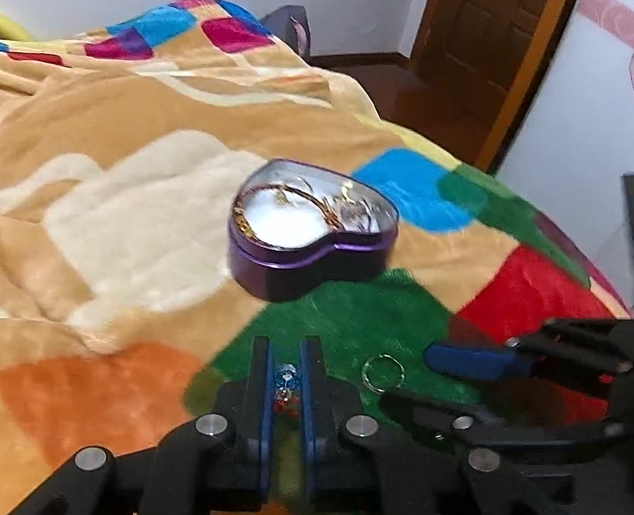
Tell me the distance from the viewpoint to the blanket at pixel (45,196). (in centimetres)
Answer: 23.1 centimetres
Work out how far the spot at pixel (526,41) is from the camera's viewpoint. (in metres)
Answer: 1.420 metres
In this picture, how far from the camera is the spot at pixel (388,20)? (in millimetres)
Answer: 1851 millimetres
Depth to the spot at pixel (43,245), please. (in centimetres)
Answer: 20.4 centimetres
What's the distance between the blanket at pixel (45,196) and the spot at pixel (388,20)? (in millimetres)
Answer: 2132 millimetres
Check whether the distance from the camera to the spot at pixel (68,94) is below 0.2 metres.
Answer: no
